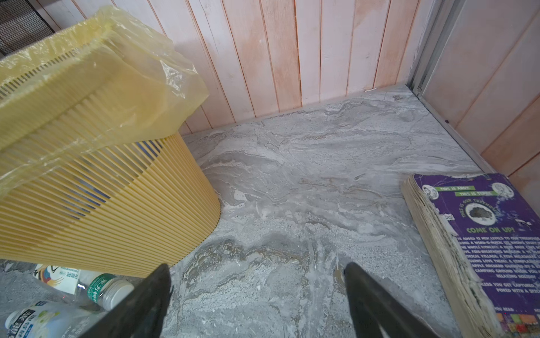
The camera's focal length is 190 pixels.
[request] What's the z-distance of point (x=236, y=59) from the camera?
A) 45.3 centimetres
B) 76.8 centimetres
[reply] A)
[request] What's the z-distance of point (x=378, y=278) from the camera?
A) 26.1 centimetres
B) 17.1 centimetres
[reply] A)
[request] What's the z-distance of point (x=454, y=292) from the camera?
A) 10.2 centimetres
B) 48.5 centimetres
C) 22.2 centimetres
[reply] C)
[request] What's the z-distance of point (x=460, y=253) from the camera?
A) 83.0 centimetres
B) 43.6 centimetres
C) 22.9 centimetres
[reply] C)
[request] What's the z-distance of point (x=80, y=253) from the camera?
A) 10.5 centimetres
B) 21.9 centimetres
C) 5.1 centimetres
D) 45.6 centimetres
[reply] B)
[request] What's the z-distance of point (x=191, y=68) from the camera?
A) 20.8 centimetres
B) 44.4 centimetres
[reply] A)
